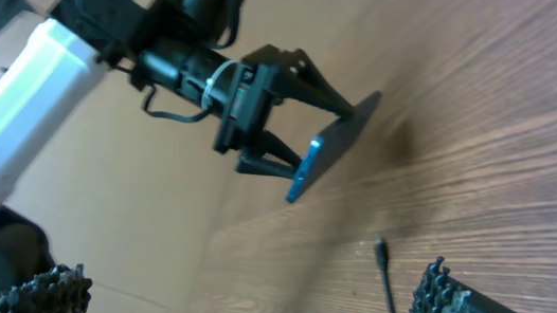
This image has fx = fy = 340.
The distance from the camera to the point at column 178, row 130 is 43.3 inches.
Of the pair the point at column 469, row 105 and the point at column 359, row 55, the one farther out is the point at column 359, row 55.
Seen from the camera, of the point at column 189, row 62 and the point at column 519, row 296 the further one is the point at column 189, row 62.
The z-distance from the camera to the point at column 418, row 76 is 16.2 inches.
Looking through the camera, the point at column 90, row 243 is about 35.1 inches away.
